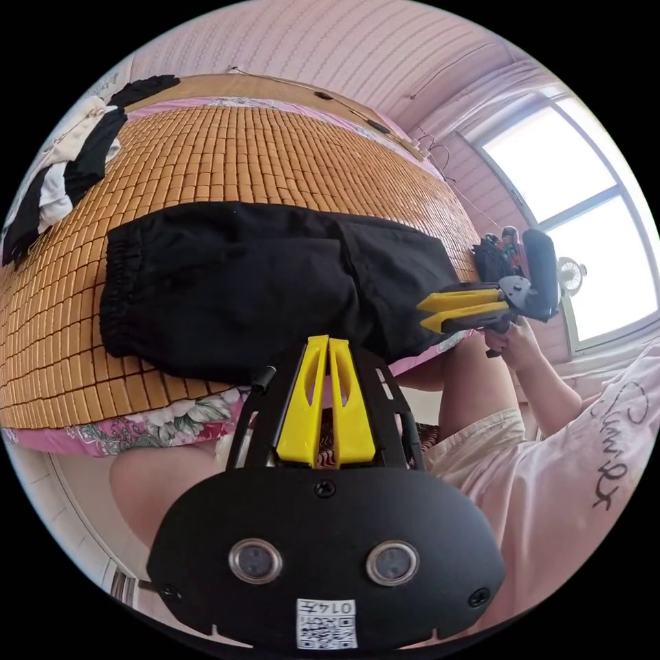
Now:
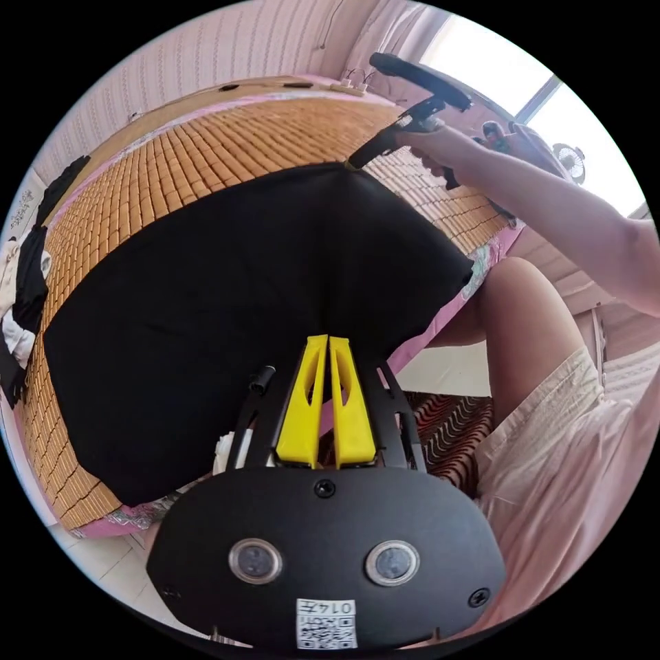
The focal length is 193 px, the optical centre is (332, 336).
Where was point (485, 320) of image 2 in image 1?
[446, 373]
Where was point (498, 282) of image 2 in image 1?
[465, 349]
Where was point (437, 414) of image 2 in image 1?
hidden
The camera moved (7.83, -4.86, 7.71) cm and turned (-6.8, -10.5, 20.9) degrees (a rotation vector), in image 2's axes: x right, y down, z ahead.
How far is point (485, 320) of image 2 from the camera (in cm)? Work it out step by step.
Same point in image 1: (446, 373)
Lens distortion: too large to triangulate
Estimated depth ≈ 31.2 cm
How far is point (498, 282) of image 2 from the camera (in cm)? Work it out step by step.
Same point in image 1: (465, 349)
Lens distortion: too large to triangulate
Estimated depth ≈ 27.3 cm
